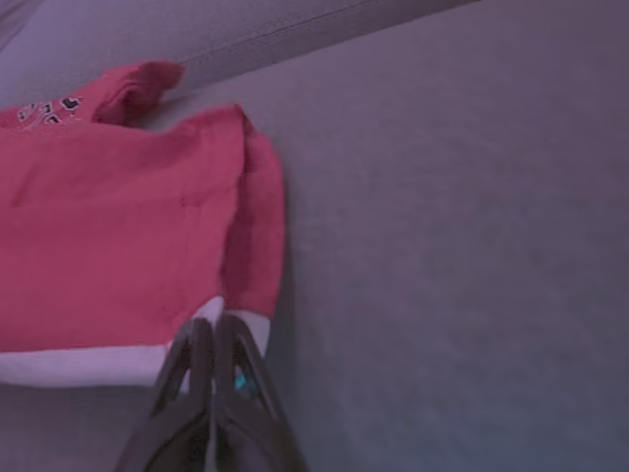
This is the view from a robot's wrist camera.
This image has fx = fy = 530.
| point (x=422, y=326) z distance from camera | 13.1 centimetres |
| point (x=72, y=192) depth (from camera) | 19.2 centimetres |
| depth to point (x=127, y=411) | 12.9 centimetres |
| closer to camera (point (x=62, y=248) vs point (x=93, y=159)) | point (x=62, y=248) |
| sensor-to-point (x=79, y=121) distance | 23.5 centimetres |
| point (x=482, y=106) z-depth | 19.9 centimetres |
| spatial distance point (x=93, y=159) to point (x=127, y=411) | 11.4 centimetres |
